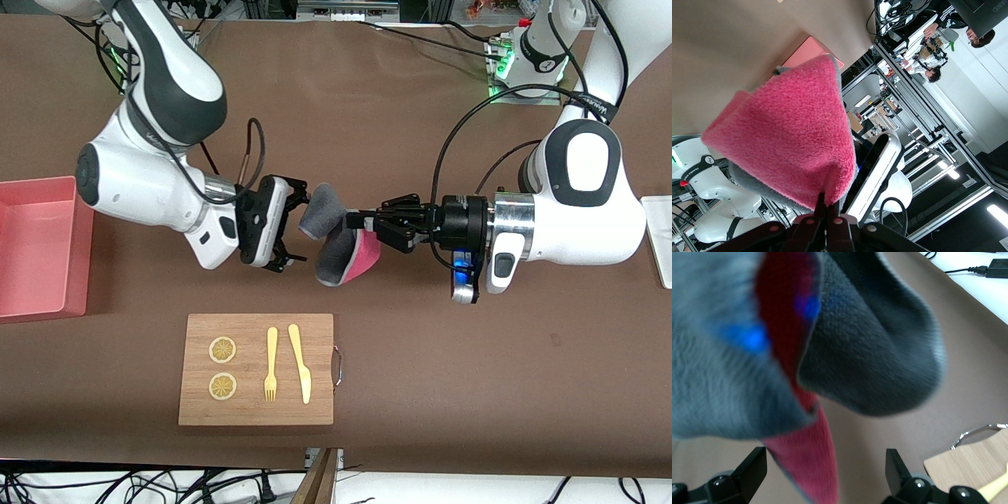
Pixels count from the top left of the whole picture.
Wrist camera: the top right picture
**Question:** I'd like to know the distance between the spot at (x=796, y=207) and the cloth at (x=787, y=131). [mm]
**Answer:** That's roughly 73 mm.

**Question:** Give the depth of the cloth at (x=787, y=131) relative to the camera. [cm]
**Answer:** 15 cm, roughly.

